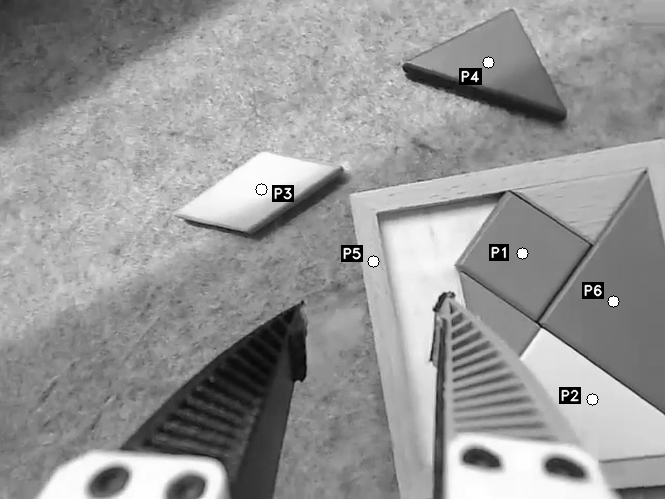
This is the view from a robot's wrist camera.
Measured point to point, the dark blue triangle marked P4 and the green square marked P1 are 75mm apart.
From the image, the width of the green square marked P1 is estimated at 36mm.
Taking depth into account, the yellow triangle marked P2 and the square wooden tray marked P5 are 93mm apart.
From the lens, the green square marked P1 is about 175mm away.
